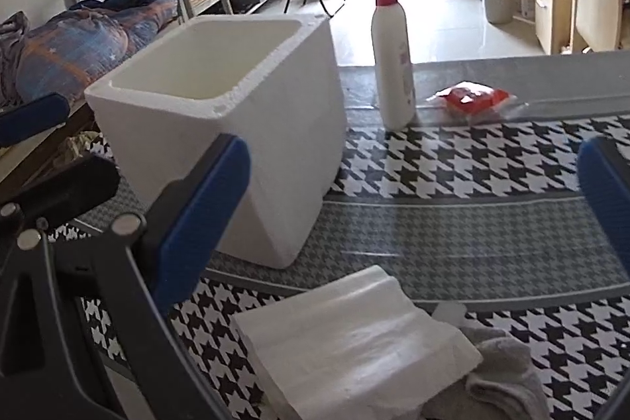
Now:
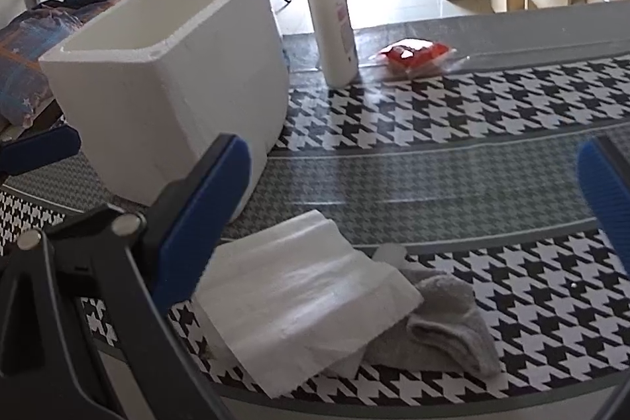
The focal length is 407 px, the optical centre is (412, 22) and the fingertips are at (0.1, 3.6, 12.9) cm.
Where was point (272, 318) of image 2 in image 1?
[335, 377]
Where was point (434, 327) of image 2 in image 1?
[492, 386]
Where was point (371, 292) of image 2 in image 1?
[434, 353]
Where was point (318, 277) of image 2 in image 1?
[381, 336]
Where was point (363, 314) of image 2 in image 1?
[425, 374]
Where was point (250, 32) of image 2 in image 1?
[313, 80]
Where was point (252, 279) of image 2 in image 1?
[314, 336]
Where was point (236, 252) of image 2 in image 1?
[298, 308]
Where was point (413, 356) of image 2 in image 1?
[468, 411]
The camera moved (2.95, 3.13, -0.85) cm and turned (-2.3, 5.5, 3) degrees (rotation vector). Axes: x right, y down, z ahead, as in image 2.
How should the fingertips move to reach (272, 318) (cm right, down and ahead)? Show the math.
Match in image 1: (335, 377)
Lens distortion: too large to triangulate
Depth ~ 17.3 cm
Right of the camera ~ -7.8 cm
Down from the camera ~ 16.6 cm
Offset = (right, down, depth) - fingertips = (-7.8, 16.6, 17.3) - (0.1, 3.6, 12.9) = (-7.9, 13.0, 4.4) cm
Would closing now pinch that exact spot? no
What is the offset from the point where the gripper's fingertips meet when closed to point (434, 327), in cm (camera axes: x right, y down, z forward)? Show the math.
Match in image 1: (492, 386)
Lens distortion: too large to triangulate
Depth ~ 18.2 cm
Right of the camera ~ 1.2 cm
Down from the camera ~ 17.2 cm
Offset = (right, down, depth) - fingertips = (1.2, 17.2, 18.2) - (0.1, 3.6, 12.9) = (1.1, 13.6, 5.3) cm
Would closing now pinch that exact spot? no
